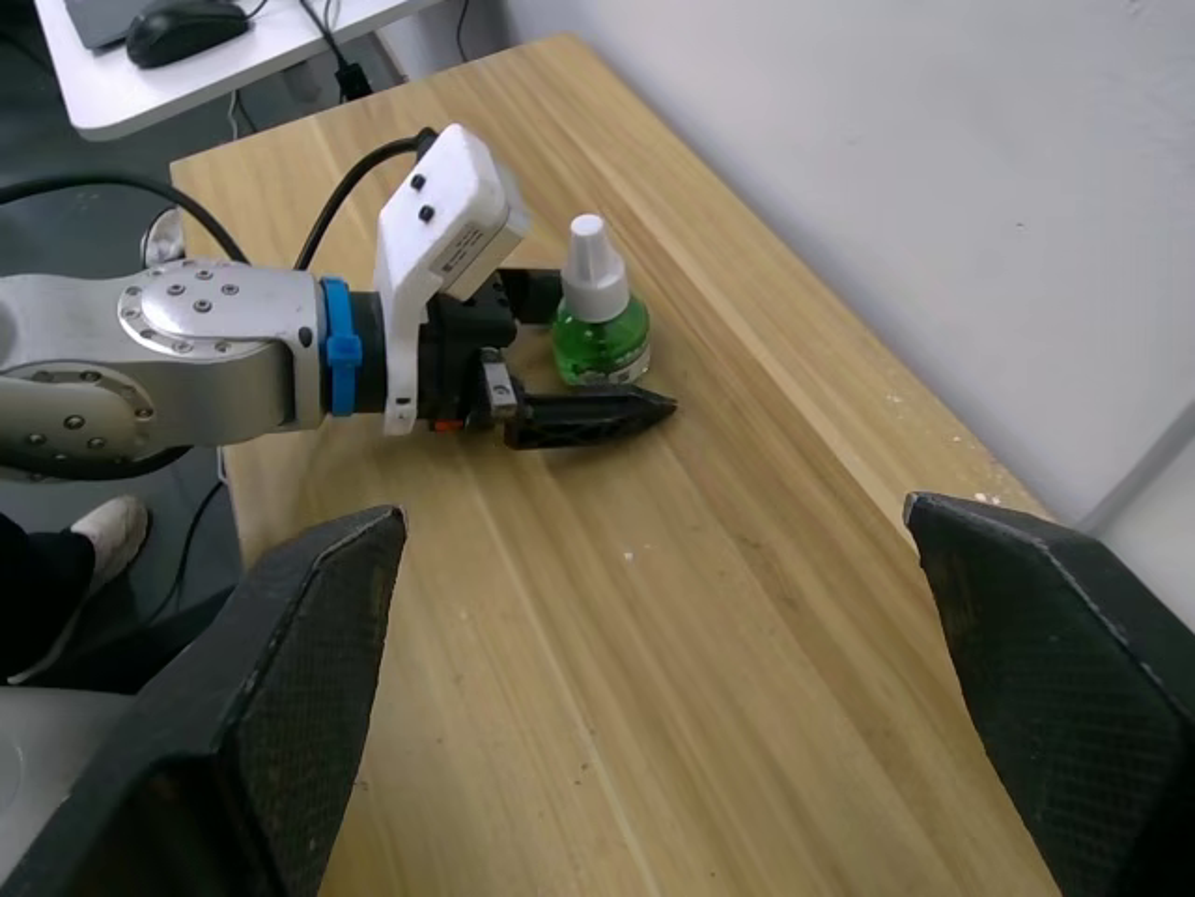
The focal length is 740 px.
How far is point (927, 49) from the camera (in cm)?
27.5
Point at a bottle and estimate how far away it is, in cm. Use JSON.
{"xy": [604, 326], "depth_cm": 31.8}
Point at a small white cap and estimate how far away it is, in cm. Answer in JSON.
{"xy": [594, 271], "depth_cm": 30.0}
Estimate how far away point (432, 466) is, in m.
0.32
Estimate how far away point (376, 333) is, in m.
0.27
